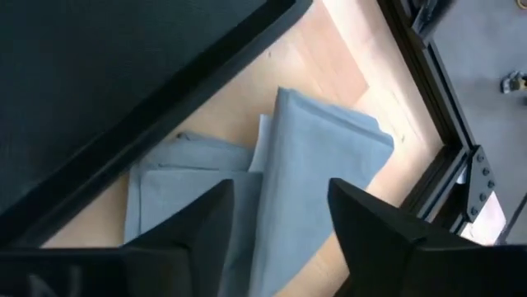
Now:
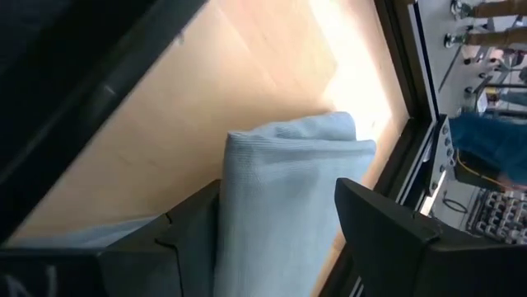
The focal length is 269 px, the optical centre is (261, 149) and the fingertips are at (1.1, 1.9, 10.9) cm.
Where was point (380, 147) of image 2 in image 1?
[410, 160]
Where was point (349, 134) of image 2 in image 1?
[368, 123]
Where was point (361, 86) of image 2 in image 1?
[389, 106]
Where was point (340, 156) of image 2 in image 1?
[355, 130]
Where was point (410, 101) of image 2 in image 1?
[441, 129]
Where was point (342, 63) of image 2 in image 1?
[373, 87]
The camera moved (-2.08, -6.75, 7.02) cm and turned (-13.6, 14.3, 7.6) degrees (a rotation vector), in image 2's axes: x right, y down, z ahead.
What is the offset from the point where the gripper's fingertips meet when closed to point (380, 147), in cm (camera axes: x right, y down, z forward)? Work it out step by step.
Match in image 1: (410, 160)
Lens distortion: small
Corrected for the turn = (410, 160) rotated by (13.6, -14.3, -7.6) degrees = (330, 83)
Parallax in y = 83 − 147 = -64 px
Pixels from centre = 83 − 149 = -66 px
Depth = (focal length × move down − pixels from centre × move ahead) / parallax = (269 × (-6.75) − (-66) × 7.02) / (-64) = (-1815.75 − (-463.32)) / (-64) = -1352.43 / (-64) = 21.1 cm
Right of the camera = (x − centre x) × depth / focal length = (380 − 261) × 21.1 / 269 = 9.3 cm
Down from the camera = (y − centre y) × depth / focal length = (147 − 149) × 21.1 / 269 = -0.2 cm
Offset = (right, down, depth) − fingertips = (9.3, -0.2, 21.1) − (1.1, 1.9, 10.9) = (8.2, -2.1, 10.2) cm
Would the fingertips close on that exact spot? no
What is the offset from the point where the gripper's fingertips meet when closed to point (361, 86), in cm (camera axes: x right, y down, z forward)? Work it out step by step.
Match in image 1: (389, 106)
Lens distortion: small
Corrected for the turn = (389, 106) rotated by (13.6, -14.3, -7.6) degrees = (309, 30)
Parallax in y = 30 − 86 = -56 px
Pixels from centre = 30 − 149 = -119 px
Depth = (focal length × move down − pixels from centre × move ahead) / parallax = (269 × (-6.75) − (-119) × 7.02) / (-56) = (-1815.75 − (-835.38)) / (-56) = -980.37 / (-56) = 17.5 cm
Right of the camera = (x − centre x) × depth / focal length = (361 − 261) × 17.5 / 269 = 6.5 cm
Down from the camera = (y − centre y) × depth / focal length = (86 − 149) × 17.5 / 269 = -4.1 cm
Offset = (right, down, depth) − fingertips = (6.5, -4.1, 17.5) − (1.1, 1.9, 10.9) = (5.4, -6.0, 6.6) cm
Would the fingertips close on that exact spot? no
